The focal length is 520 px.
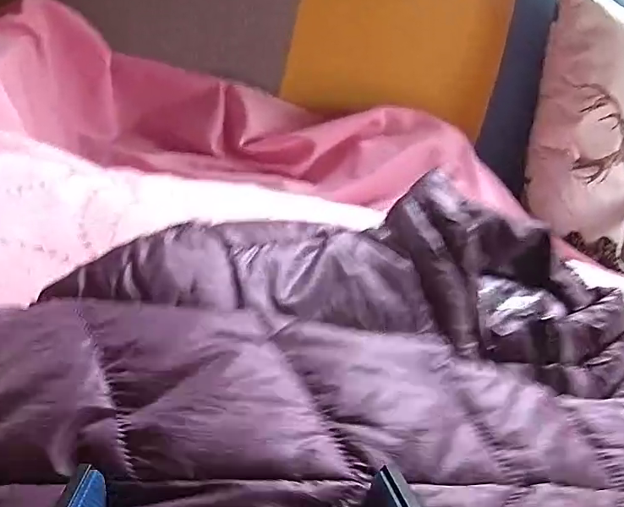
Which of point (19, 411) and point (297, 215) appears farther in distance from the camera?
point (297, 215)

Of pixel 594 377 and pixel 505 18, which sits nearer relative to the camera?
pixel 594 377

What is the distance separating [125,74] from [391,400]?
75.6 centimetres

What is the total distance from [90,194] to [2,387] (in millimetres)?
173

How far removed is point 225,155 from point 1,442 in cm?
69.3

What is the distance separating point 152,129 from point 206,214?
547 millimetres

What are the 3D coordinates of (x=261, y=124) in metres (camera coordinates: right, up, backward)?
(-0.074, 0.204, -0.807)

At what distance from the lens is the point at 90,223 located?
265 millimetres

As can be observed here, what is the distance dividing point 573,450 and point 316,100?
0.80 metres

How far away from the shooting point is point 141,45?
78.5 cm

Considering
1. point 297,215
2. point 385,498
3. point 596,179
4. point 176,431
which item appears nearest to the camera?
point 385,498

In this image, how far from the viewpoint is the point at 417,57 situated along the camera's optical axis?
88.6cm

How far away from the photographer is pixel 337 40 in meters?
0.85

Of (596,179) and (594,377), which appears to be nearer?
(594,377)

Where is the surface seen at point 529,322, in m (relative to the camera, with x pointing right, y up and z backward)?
(0.114, -0.031, -0.254)

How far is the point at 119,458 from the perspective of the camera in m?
0.12

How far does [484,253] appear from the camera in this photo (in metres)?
0.32

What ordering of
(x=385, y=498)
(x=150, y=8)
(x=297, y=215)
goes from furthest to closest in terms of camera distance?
(x=150, y=8)
(x=297, y=215)
(x=385, y=498)

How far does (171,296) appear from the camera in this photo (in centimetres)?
18.7

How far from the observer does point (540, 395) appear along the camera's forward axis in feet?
0.63

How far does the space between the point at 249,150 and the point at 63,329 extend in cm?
64.5

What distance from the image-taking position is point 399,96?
2.992 feet

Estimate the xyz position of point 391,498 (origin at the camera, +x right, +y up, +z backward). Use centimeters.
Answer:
(1.8, -5.1, -10.2)
